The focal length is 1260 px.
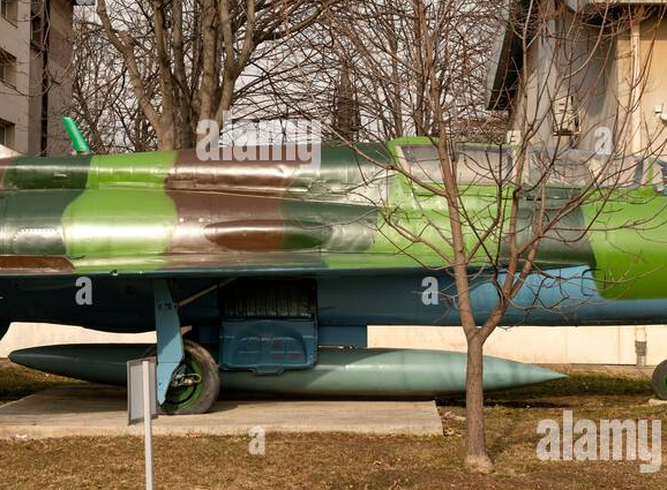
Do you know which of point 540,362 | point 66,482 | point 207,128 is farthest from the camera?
point 540,362

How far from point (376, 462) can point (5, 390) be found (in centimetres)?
833

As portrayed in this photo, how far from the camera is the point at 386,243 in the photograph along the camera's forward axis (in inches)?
582

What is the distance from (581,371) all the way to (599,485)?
32.5 ft

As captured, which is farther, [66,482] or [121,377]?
[121,377]

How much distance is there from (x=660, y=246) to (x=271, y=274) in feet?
14.9

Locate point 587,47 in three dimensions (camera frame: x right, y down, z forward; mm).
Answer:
(4633, -3606, 23255)

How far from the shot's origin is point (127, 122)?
43.7m

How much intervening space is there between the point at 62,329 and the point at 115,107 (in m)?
21.2

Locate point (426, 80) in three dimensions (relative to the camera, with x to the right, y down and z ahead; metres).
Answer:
(0.87, -1.55, 11.91)

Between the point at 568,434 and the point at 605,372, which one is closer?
the point at 568,434

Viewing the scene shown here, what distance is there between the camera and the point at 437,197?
595 inches

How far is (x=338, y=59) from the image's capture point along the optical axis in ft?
72.1

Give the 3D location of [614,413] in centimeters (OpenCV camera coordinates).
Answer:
(328, 196, 1511)

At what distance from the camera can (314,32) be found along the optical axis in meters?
24.3

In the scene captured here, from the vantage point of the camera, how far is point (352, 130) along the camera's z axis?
2203cm

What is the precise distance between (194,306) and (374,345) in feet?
25.1

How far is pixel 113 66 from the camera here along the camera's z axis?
40.5 m

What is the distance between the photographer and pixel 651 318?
15328 millimetres

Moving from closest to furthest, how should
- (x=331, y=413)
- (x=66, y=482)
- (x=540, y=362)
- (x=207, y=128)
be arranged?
1. (x=66, y=482)
2. (x=331, y=413)
3. (x=207, y=128)
4. (x=540, y=362)

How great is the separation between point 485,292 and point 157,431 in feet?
14.3

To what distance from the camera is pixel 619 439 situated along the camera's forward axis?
1314 cm

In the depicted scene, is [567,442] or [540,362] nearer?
[567,442]
